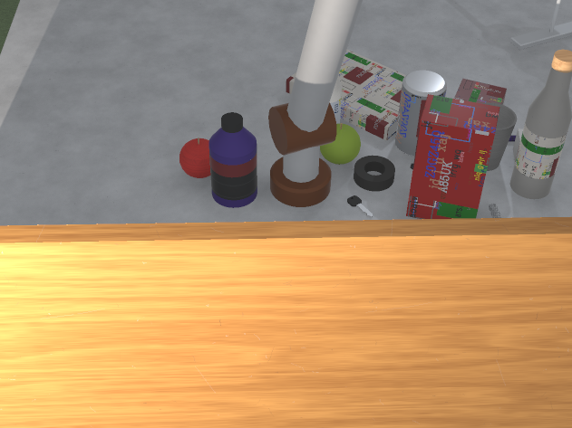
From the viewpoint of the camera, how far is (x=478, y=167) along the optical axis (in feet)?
3.827

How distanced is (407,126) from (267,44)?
0.384 metres

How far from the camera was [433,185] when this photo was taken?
120.9cm

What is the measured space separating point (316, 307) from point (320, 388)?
122 mm

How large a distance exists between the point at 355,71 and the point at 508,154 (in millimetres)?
299

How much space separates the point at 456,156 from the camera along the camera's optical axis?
116.5cm

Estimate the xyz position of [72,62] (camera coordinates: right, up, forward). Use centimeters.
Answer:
(-37.4, 26.5, 153.6)

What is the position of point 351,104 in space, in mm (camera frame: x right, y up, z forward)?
(106, 178, 1414)

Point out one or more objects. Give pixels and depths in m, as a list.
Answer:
- bottle [545, 131]: 1.207 m
- box [450, 158]: 1.169 m
- key [358, 203]: 1.276 m

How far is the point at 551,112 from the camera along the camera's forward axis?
3.907 ft

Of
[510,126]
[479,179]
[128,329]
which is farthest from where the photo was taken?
[510,126]

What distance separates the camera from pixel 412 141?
133.7 cm

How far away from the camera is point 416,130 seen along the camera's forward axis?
4.335ft

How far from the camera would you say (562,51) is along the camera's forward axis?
1163mm

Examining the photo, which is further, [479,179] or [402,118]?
[402,118]

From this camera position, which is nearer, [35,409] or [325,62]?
[35,409]

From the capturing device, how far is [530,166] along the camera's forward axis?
125.5 cm

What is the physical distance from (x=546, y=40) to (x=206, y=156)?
715 mm
